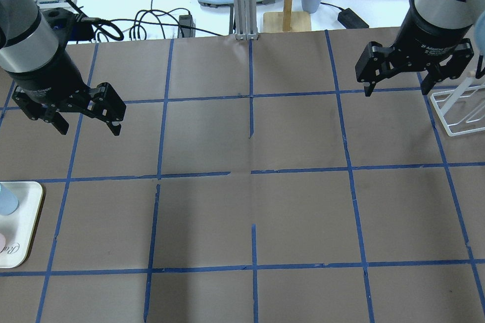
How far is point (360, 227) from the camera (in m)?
0.810
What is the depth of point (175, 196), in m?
0.869
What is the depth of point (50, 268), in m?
0.807
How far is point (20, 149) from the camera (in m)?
0.951
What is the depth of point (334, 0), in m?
1.228
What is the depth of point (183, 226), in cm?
83.4
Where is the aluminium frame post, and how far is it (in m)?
(246, 25), 1.018 m
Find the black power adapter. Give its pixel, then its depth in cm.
(347, 17), 116.0 cm
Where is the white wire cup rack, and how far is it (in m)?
(463, 110), 0.915 m
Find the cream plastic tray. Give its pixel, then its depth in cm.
(17, 227), 85.7 cm
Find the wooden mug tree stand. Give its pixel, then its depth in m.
(287, 21), 1.149 m
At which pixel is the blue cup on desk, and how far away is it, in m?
(311, 6), 1.179 m
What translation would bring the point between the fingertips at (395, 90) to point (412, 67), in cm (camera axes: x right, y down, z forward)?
-0.7, -1.4, -7.5
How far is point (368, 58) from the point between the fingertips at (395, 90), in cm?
11.5
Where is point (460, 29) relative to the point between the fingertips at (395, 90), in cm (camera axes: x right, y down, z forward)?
0.9, -3.2, -15.8
